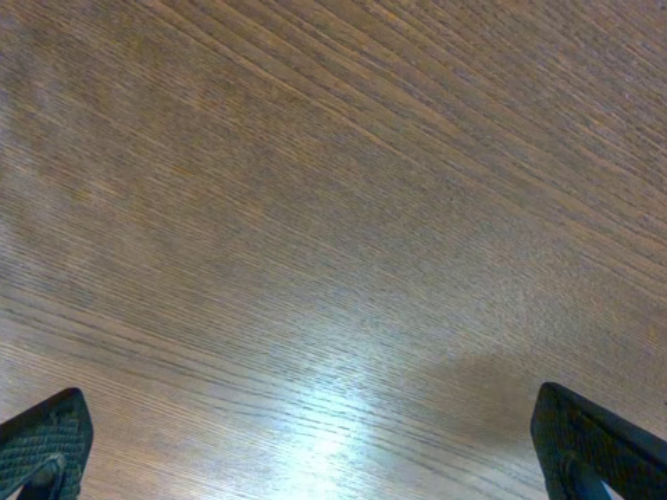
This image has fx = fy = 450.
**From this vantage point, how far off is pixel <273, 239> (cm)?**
21.2 cm from the camera.

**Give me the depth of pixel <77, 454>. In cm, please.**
The depth is 8.8 cm.

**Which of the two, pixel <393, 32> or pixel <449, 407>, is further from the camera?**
I'd go with pixel <449, 407>.

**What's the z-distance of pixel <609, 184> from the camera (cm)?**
I'd say 21.5 cm.

